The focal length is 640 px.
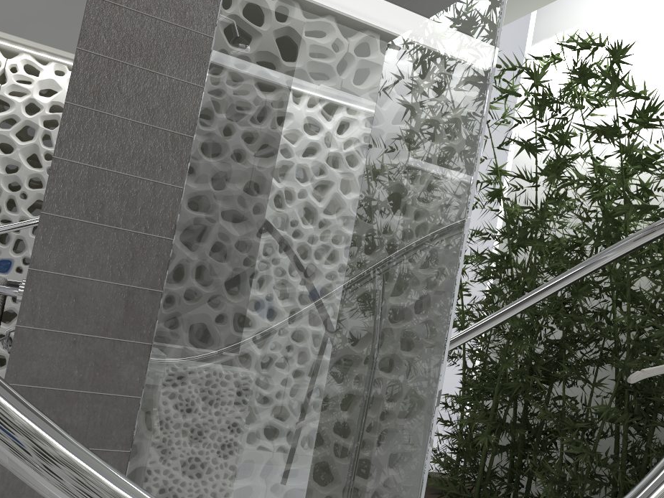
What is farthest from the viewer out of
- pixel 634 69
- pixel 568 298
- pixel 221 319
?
pixel 634 69

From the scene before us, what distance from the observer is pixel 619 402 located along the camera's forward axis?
421 cm

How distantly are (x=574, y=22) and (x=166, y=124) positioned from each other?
5.54m

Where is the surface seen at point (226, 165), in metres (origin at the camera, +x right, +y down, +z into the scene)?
(-0.28, -0.22, 1.67)

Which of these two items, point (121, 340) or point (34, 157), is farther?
point (34, 157)

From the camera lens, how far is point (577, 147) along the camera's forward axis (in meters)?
5.70

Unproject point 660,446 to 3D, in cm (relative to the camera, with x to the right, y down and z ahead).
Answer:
(217, 130, 418)

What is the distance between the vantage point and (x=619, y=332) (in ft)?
14.5

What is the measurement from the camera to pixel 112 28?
155cm

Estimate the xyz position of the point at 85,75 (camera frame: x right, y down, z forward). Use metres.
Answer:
(-0.59, -0.41, 1.52)

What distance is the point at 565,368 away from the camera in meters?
4.22

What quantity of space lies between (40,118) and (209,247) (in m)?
4.85

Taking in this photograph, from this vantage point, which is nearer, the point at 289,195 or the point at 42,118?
the point at 289,195

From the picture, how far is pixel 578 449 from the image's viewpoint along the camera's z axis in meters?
3.88

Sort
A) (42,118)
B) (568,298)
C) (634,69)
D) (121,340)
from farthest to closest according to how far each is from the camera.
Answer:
1. (42,118)
2. (634,69)
3. (568,298)
4. (121,340)

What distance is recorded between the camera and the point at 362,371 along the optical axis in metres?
1.83

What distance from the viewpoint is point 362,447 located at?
1.83 m

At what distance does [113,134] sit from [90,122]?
6 cm

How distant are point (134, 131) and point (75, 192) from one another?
207mm

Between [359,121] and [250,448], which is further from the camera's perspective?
[359,121]

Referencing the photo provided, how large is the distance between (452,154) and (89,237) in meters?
1.08

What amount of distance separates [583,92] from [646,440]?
105 inches

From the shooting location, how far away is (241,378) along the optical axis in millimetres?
1679
